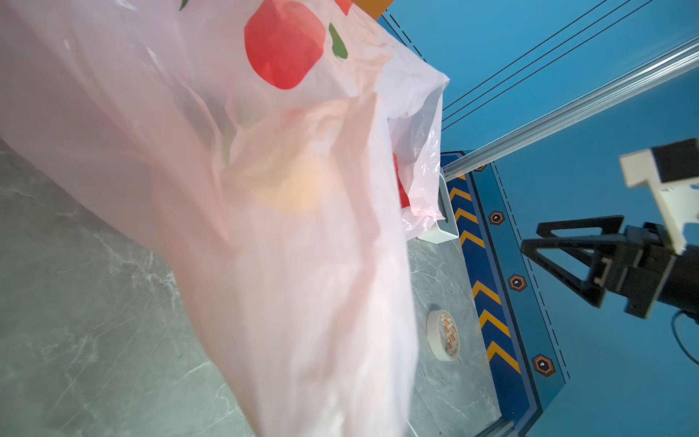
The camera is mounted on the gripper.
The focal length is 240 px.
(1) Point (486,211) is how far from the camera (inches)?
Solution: 32.9
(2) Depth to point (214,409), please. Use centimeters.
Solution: 22.9
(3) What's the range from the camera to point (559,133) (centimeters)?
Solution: 74.3
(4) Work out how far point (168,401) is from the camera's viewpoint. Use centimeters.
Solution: 21.0
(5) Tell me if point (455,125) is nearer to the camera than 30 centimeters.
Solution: No
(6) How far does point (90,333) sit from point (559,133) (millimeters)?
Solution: 1069
